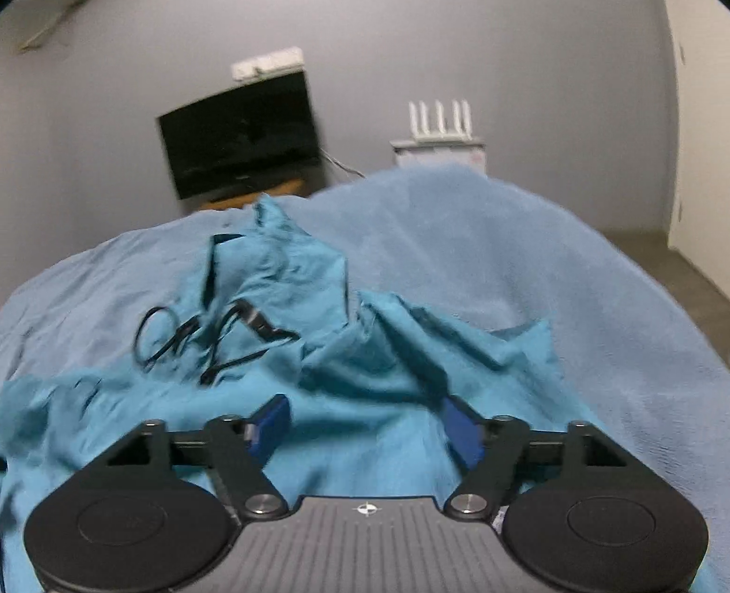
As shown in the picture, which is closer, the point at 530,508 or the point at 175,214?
the point at 530,508

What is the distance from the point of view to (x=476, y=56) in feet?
4.716

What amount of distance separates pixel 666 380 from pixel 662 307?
0.083m

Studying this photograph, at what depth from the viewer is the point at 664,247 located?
167.6cm

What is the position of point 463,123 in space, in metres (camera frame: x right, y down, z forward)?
(0.504, -0.904, 1.611)

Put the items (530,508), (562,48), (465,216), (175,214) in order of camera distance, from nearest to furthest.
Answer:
(530,508)
(465,216)
(562,48)
(175,214)

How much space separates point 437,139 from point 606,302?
5.069 ft

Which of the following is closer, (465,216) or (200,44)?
(465,216)

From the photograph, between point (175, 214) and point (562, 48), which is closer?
point (562, 48)

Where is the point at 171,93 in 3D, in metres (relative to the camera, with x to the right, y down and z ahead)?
(-1.123, -1.197, 1.555)

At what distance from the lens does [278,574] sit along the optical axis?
3.8 centimetres

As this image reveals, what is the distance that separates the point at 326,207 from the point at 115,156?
2.094m

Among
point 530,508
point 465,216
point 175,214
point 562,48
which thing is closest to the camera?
point 530,508

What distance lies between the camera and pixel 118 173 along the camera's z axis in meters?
1.767

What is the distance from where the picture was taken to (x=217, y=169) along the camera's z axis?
1.708 meters

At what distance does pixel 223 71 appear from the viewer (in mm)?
1514

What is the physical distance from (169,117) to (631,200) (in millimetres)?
2833

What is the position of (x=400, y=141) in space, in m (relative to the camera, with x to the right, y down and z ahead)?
(0.175, -0.789, 1.651)

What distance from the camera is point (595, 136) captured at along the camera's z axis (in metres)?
1.562

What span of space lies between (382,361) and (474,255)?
8.95 inches

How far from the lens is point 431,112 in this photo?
1.604 meters

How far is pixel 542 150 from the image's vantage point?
164.8 cm

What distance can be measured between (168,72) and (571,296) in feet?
7.307
